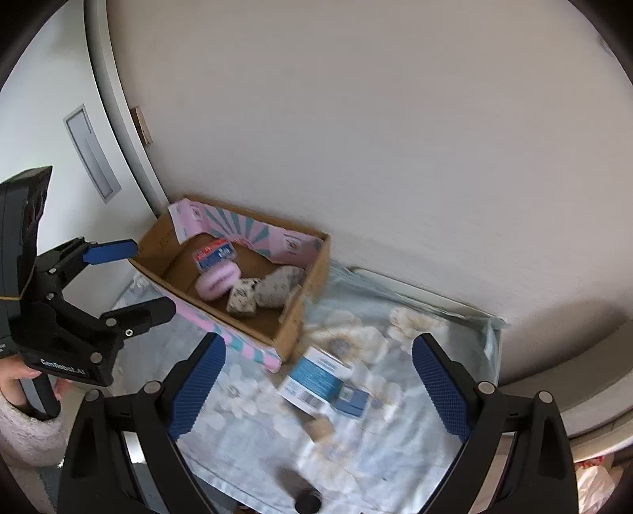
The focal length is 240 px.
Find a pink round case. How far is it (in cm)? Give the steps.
Location: (217, 282)
Opposite edges: (210, 268), (226, 293)
Size in the image = √((226 - 210)² + (293 - 268)²) = 30 px
Physical size ≈ 4.9 cm
Depth = focal length · physical size / size in the image = 240 · 4.9 / 30 = 39.2 cm
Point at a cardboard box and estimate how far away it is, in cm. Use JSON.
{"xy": [313, 284], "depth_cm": 33.9}
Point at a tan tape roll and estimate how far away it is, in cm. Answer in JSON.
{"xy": [319, 429], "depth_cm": 26.8}
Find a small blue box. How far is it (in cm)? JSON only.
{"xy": [351, 400], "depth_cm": 28.1}
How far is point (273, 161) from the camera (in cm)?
32.1
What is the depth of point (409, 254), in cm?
31.9
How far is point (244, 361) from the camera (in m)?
0.337
